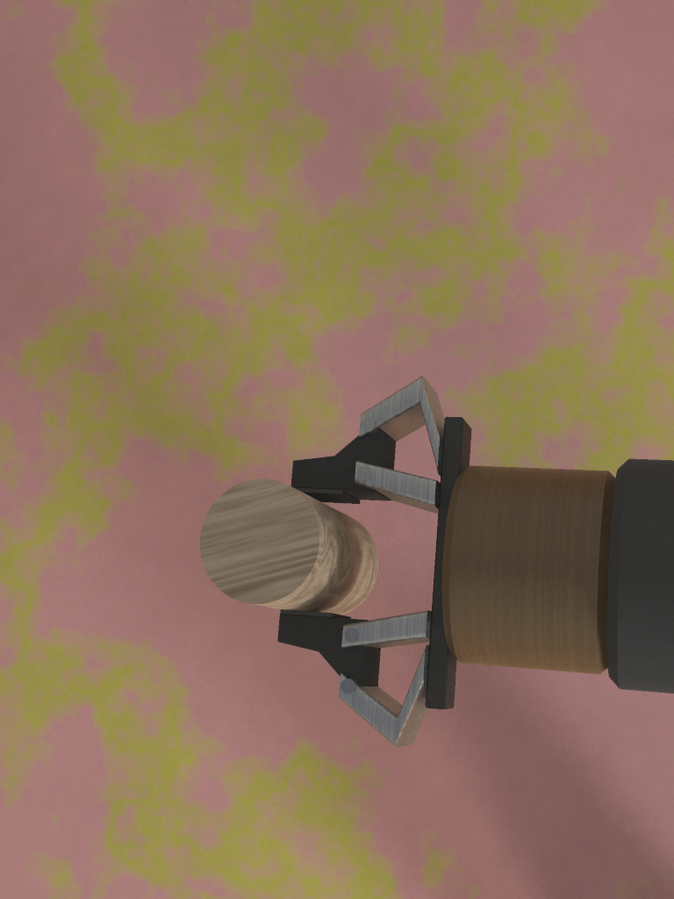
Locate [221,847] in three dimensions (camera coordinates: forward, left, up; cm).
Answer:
(66.0, 5.9, -20.4)

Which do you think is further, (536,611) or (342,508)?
(342,508)

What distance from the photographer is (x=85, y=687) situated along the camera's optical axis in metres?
0.665

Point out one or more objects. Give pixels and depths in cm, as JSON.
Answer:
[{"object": "cylinder", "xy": [286, 550], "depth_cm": 36.9}]

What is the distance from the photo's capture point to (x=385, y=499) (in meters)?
0.409

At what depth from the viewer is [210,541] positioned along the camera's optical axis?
37.6 centimetres

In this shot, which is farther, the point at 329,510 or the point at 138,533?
the point at 138,533

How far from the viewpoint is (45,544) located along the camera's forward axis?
0.669m

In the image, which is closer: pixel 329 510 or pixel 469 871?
pixel 329 510

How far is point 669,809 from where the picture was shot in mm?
655

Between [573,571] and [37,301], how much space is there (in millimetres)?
404

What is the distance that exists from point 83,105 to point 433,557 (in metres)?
0.299

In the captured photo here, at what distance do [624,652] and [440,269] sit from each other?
1.148 feet

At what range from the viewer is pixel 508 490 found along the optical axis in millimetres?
371

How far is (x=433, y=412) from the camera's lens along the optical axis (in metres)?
0.391

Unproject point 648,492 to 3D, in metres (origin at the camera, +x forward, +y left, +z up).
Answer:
(0.356, -0.086, -0.012)

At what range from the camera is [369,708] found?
37.9cm

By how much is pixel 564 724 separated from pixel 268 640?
15.7cm
